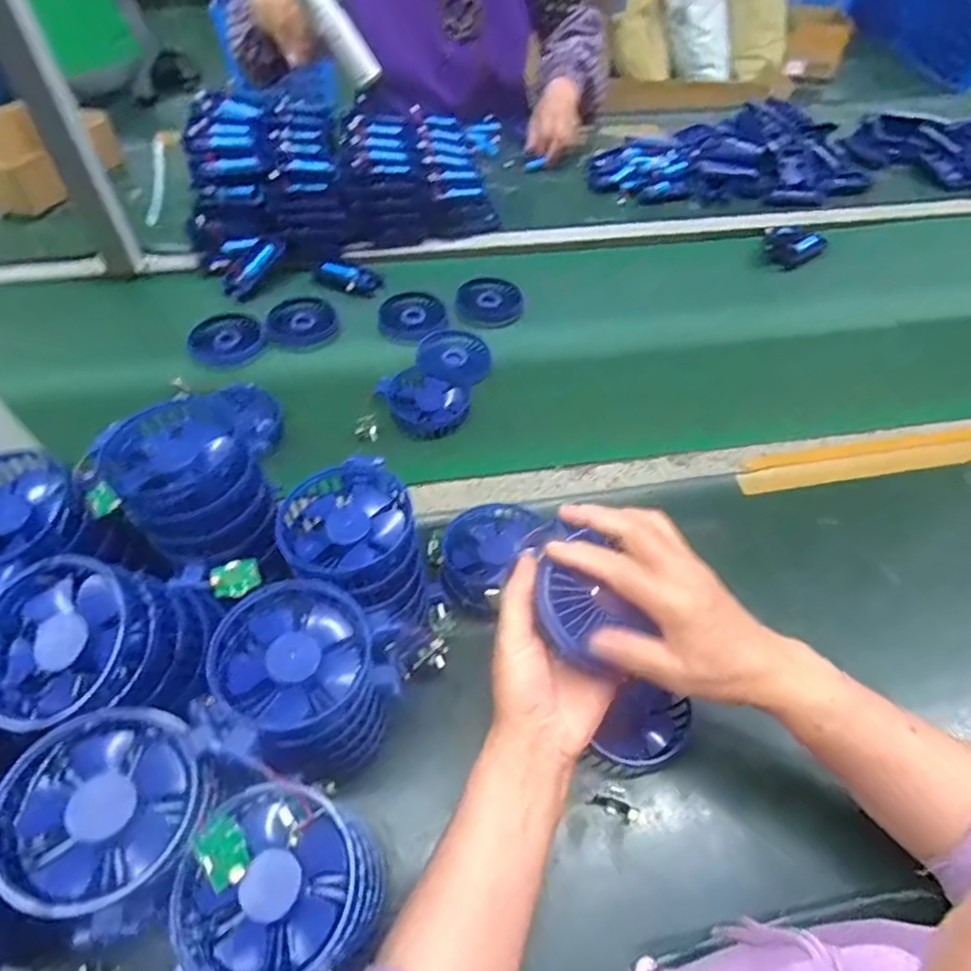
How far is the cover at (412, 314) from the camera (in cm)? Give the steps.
Edges: (377, 317), (447, 317)
True span ≈ 8.9 cm
Span in the image = 447 - 377 = 70 px
Focal length ≈ 610 px
Depth = focal length · true span / span in the image = 610 · 8.9 / 70 = 77.6 cm
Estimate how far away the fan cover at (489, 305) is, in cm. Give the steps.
Edges: (455, 302), (524, 302)
True span ≈ 9.0 cm
Span in the image = 524 - 455 = 69 px
Depth = focal length · true span / span in the image = 610 · 9.0 / 69 = 79.6 cm
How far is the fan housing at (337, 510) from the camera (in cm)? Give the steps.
Edges: (276, 517), (413, 517)
True span ≈ 9.4 cm
Span in the image = 413 - 276 = 137 px
Depth = focal length · true span / span in the image = 610 · 9.4 / 137 = 41.9 cm
